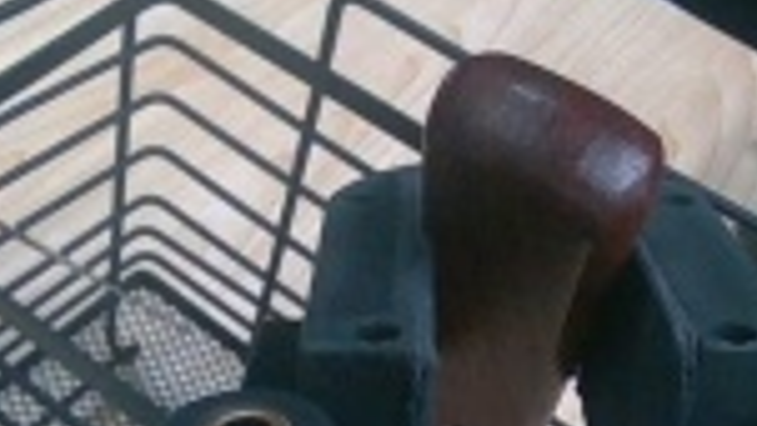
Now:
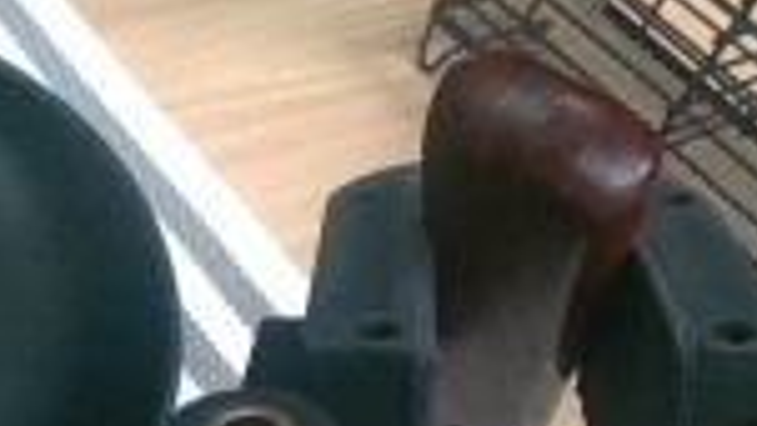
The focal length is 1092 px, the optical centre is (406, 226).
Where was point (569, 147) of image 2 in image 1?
moved
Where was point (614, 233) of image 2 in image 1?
on the gripper
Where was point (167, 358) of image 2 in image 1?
out of view
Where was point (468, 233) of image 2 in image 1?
on the gripper
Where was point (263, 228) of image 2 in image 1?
out of view
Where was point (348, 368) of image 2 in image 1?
on the gripper
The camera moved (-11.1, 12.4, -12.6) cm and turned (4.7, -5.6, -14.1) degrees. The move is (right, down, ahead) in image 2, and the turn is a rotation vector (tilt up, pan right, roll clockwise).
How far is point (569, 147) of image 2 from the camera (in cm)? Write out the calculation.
In image 1: it moved, so can't triangulate
Estimated depth ≈ 8.5 cm
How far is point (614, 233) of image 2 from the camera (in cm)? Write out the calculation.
In image 1: it moves with the camera, so can't triangulate
Estimated depth ≈ 8.6 cm
